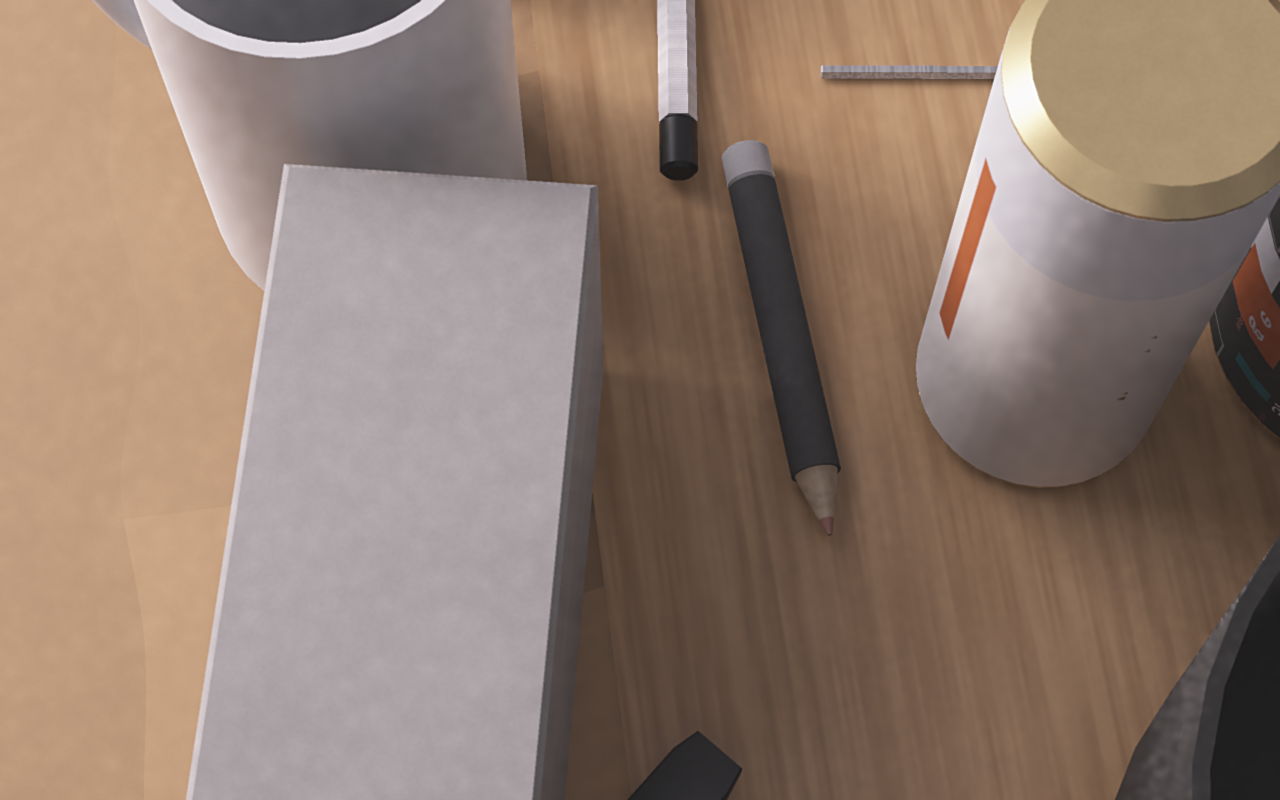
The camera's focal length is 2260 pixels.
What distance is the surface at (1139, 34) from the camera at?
The surface at (1139, 34) has a depth from the camera of 37.8 cm.
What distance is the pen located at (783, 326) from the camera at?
The pen located at (783, 326) has a depth from the camera of 49.3 cm.
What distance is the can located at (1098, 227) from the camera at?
The can located at (1098, 227) has a depth from the camera of 37.7 cm.
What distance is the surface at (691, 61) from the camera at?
The surface at (691, 61) has a depth from the camera of 52.3 cm.
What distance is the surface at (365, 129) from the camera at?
The surface at (365, 129) has a depth from the camera of 42.7 cm.
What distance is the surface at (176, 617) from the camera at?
The surface at (176, 617) has a depth from the camera of 47.9 cm.
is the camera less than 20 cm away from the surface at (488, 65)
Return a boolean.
False
